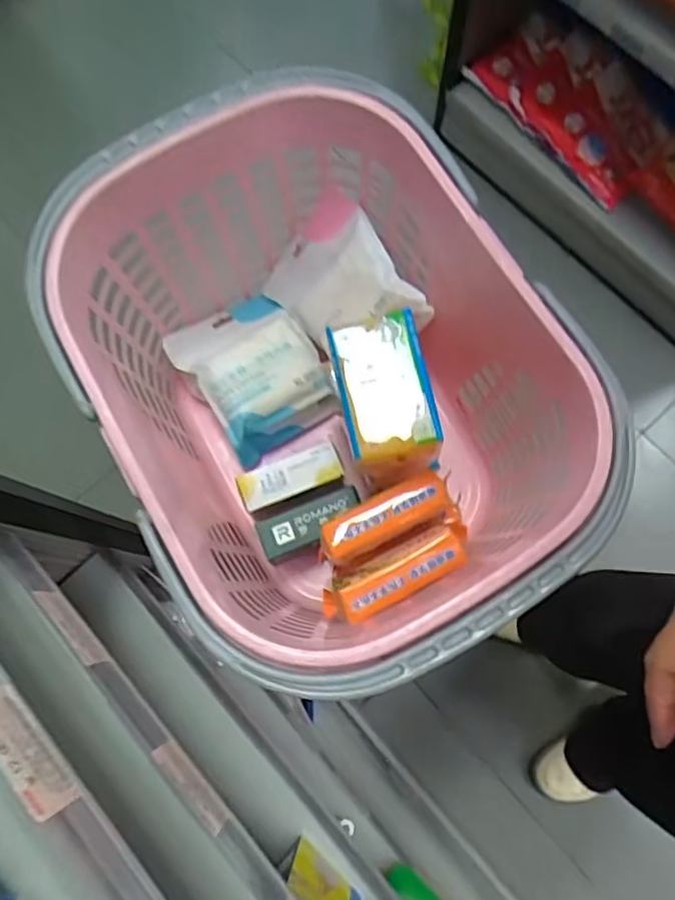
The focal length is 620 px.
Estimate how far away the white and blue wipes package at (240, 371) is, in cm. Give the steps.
Endpoints: (216, 314), (298, 437)
True size ~ 14.8 cm
Size in pixels = sqrt((298 - 216)**2 + (437 - 314)**2) = 148 px
Distance = focal length * true size / size in pixels = 620 * 14.8 / 148 = 62.0 cm
